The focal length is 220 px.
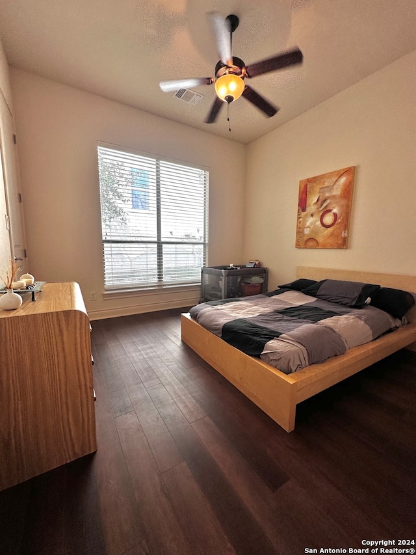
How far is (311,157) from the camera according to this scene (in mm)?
3098

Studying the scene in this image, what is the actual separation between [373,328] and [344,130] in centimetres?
246

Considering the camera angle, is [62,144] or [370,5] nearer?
[370,5]

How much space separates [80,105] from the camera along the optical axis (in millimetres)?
2773

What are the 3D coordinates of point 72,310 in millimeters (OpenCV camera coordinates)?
(-625, 153, 997)

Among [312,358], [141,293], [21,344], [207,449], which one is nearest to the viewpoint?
[21,344]

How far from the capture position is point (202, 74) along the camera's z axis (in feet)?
7.97

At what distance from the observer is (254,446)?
1.16m

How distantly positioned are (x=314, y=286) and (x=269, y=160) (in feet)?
7.84

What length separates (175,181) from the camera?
11.7ft

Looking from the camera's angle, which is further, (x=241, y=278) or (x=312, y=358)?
(x=241, y=278)

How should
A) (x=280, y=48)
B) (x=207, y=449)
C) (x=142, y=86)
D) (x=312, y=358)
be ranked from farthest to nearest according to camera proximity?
(x=142, y=86) → (x=280, y=48) → (x=312, y=358) → (x=207, y=449)

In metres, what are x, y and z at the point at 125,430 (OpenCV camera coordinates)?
(-0.49, 0.90, 1.27)

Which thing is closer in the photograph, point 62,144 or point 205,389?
point 205,389

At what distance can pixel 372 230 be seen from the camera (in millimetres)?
2535

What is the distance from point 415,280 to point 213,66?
308 cm

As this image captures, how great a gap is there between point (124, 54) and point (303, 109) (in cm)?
237

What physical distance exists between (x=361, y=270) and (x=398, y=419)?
5.82ft

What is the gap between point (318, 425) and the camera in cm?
131

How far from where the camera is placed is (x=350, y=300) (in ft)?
7.42

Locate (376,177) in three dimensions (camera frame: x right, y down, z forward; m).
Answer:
(1.92, -1.14, 2.47)

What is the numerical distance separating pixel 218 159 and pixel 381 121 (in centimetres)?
235

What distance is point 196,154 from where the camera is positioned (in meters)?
3.68
